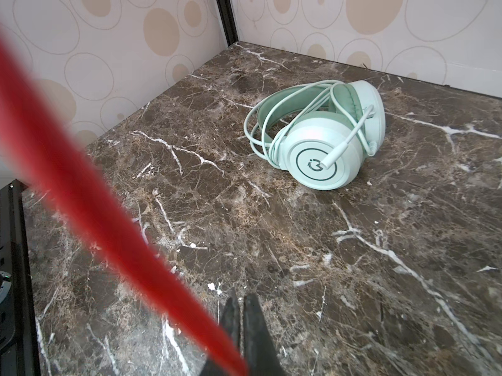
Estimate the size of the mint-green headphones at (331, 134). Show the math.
Physical size ≈ 20.4 cm
Opposite edges: (252, 149), (385, 124)
Size in the image = √((385 - 252)² + (149 - 124)²) = 135 px
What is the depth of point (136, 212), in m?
0.372
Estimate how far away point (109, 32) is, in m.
0.520
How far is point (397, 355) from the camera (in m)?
0.195
